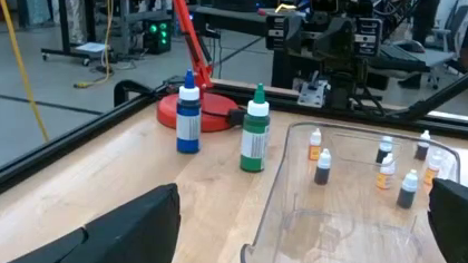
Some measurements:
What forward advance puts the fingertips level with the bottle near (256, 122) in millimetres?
342
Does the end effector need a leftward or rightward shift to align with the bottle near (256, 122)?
left
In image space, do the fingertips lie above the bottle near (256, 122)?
no
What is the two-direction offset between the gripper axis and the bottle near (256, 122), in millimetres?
left 26 / down 96
